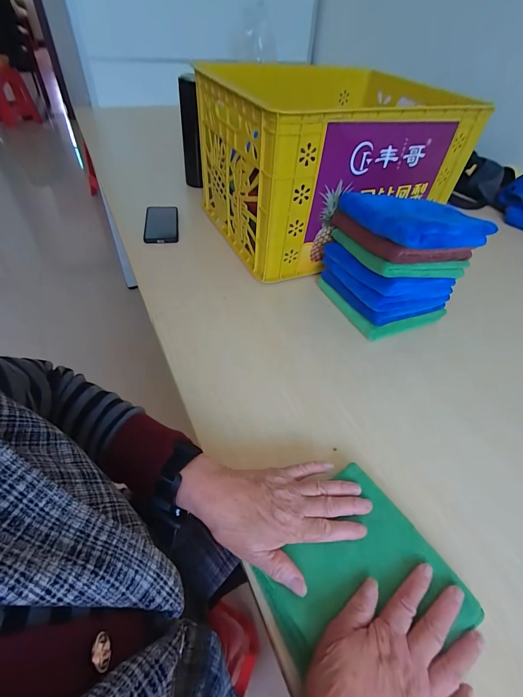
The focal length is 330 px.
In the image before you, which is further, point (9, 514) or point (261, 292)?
point (261, 292)

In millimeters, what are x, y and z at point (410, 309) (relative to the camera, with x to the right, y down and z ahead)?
(259, -68, 567)

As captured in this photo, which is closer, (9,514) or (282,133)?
(9,514)

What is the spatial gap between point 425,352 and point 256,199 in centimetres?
40.0

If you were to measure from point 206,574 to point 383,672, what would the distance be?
0.278m

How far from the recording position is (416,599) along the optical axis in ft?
0.930

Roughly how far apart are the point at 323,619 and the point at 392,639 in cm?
5.4

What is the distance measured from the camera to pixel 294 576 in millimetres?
291

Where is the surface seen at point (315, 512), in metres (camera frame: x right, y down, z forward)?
(0.054, 0.164, 0.327)

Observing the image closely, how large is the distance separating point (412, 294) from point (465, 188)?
1026 mm

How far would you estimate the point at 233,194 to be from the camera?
68.5 centimetres

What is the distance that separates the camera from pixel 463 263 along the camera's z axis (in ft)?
1.802

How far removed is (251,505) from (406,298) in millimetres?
411

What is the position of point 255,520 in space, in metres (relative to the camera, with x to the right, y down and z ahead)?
(-0.005, 0.161, 0.306)

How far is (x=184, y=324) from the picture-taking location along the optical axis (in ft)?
1.882

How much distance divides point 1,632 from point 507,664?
15.58 inches

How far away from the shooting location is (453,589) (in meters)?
0.298

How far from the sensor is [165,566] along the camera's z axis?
20.9cm

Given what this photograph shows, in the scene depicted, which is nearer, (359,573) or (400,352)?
(359,573)

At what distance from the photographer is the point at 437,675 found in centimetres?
25.3

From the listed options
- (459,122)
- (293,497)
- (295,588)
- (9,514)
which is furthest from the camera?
(459,122)

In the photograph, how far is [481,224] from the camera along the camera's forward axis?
480 mm

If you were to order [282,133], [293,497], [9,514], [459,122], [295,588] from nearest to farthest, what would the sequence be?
[9,514] → [295,588] → [293,497] → [282,133] → [459,122]
